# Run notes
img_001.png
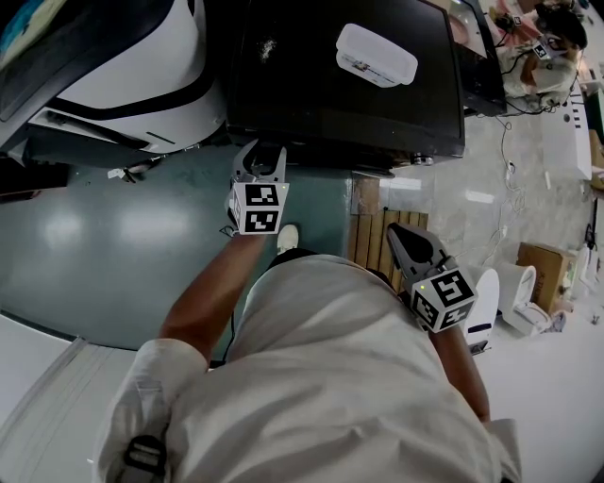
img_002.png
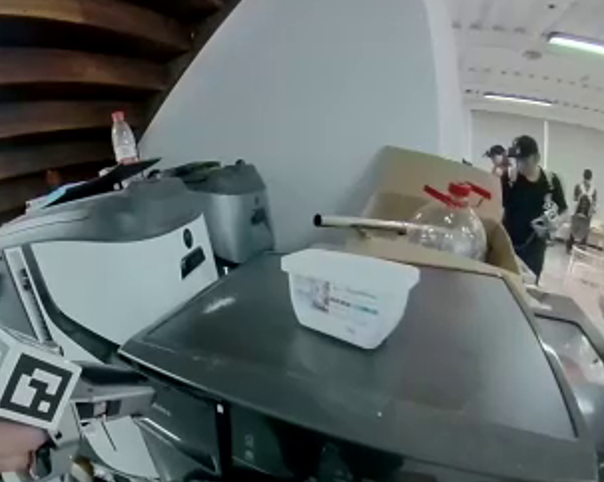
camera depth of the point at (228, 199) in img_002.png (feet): 4.1
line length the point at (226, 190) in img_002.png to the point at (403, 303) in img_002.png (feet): 3.3
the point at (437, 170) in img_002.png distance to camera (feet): 5.0
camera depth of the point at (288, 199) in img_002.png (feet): 5.6
